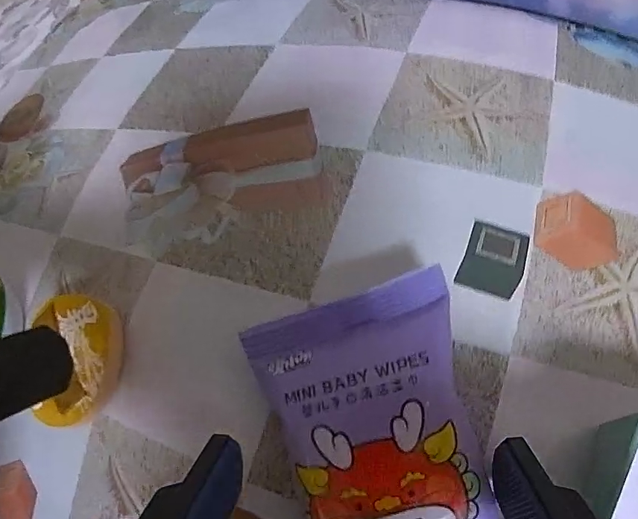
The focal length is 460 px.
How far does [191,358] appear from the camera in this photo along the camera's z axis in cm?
15.1

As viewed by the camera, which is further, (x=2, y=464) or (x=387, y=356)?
(x=2, y=464)

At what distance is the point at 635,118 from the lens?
15.3cm

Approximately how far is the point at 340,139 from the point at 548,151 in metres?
0.080

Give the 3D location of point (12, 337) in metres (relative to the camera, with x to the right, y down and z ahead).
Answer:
(-0.078, 0.016, 0.095)

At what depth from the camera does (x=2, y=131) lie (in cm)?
25.9

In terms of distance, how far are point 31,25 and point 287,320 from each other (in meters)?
0.434

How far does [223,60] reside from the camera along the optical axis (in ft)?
0.718

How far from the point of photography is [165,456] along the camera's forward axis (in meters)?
0.137

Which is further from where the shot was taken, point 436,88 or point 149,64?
point 149,64

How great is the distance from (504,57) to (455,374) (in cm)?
14.3

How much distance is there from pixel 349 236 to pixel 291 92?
8.1cm

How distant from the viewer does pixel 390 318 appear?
12.2 cm

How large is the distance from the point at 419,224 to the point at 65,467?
160 mm

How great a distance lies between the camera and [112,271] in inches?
6.93

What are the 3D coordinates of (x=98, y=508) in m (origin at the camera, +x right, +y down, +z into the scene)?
(-0.083, 0.086, 0.134)

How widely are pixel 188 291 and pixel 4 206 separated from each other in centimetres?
15.4

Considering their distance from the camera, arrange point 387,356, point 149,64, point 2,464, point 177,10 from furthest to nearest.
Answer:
point 177,10, point 149,64, point 2,464, point 387,356

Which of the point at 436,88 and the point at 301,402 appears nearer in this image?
the point at 301,402

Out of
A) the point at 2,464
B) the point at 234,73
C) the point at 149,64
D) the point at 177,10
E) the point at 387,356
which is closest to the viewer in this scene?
the point at 387,356

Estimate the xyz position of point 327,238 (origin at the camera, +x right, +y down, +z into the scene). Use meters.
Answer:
(0.003, -0.007, 0.158)

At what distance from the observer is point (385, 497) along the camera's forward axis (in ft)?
0.339

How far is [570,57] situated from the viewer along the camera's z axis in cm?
17.4
